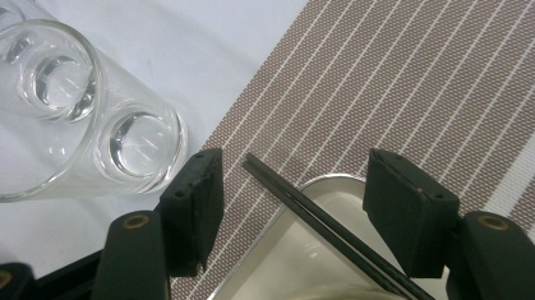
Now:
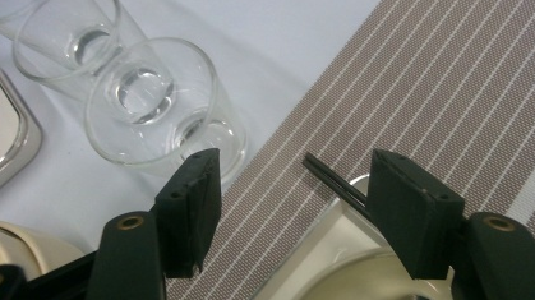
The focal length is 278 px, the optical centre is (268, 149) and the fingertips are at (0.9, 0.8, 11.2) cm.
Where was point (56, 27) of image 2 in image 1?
out of view
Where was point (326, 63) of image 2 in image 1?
[278, 36]
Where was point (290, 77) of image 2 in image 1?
[235, 55]
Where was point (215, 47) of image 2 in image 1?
[147, 22]
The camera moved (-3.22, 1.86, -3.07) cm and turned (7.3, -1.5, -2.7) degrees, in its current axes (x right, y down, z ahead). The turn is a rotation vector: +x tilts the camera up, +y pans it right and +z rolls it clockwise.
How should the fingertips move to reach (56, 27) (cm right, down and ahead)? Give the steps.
Same point in image 1: out of view, so can't triangulate
Estimated depth: about 20.1 cm
Right of the camera: about -15.5 cm
Down from the camera: about -8.9 cm
Offset = (right, down, depth) - fingertips = (-15.5, -8.9, 20.1) - (0.9, 0.8, 11.2) = (-16.4, -9.7, 8.9) cm
Is that point where the fingertips would close? no
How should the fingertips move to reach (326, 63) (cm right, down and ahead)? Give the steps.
Same point in image 1: (278, 36)
Lens distortion: small
With the camera's turn undone = (278, 36) rotated by (-7.3, 1.5, 2.7) degrees = (289, 76)
Parallax in x = 289 - 326 = -37 px
Pixels from centre = 289 - 268 = 21 px
Depth = (focal length * move right - pixels from centre * move ahead) / parallax = (278 * (-3.22) - 21 * (-3.07)) / (-37) = (-895.16 - (-64.47)) / (-37) = -830.69 / (-37) = 22.5 cm
Right of the camera = (x - centre x) * depth / focal length = (326 - 268) * 22.5 / 278 = 4.7 cm
Down from the camera = (y - centre y) * depth / focal length = (63 - 149) * 22.5 / 278 = -7.0 cm
Offset = (right, down, depth) - fingertips = (4.7, -7.0, 22.5) - (0.9, 0.8, 11.2) = (3.8, -7.8, 11.3) cm
Is that point where the fingertips would close? no
